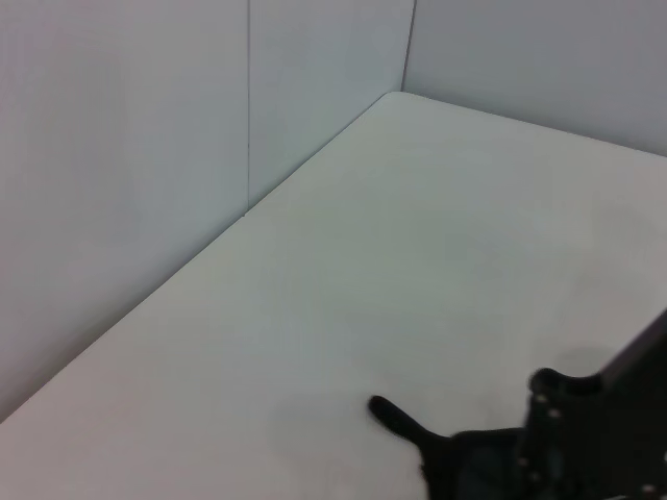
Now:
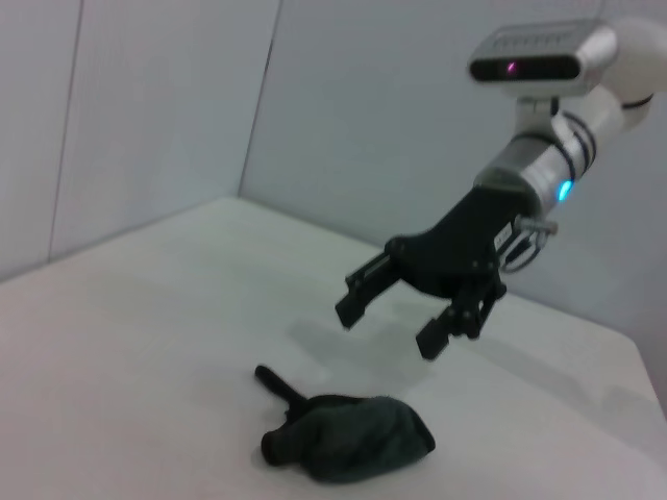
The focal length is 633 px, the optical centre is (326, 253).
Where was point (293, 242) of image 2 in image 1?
[470, 141]
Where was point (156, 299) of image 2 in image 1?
[352, 239]
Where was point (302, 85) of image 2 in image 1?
out of view
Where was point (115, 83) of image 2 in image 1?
[286, 21]
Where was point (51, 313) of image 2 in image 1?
[264, 269]
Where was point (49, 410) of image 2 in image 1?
[290, 380]
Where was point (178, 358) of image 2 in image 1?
[387, 308]
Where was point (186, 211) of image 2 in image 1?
[355, 121]
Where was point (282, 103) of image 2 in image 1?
out of view
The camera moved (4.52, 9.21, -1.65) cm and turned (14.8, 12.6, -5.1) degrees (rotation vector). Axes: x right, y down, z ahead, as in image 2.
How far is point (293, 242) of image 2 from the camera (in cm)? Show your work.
Same point in image 1: (470, 141)
Lens distortion: small
Corrected for the turn = (470, 141) rotated by (-14.8, -12.6, 5.1) degrees = (329, 314)
Shift in y = 314 − 242 = 72 px
Pixels from centre = 314 − 253 = 61 px
Depth = (focal length × move down − pixels from centre × move ahead) ÷ shift = (633 × 9.21 − 61 × (-1.65)) ÷ 72 = (5829.93 − (-100.65)) ÷ 72 = 5930.58 ÷ 72 = 82.4 cm
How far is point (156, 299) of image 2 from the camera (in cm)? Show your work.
Same point in image 1: (352, 239)
Lens distortion: small
Corrected for the turn = (352, 239) rotated by (-14.8, -12.6, 5.1) degrees = (203, 403)
Shift in y = 403 − 299 = 104 px
Pixels from centre = 403 − 253 = 150 px
Depth = (focal length × move down − pixels from centre × move ahead) ÷ shift = (633 × 9.21 − 150 × (-1.65)) ÷ 104 = (5829.93 − (-247.5)) ÷ 104 = 6077.43 ÷ 104 = 58.4 cm
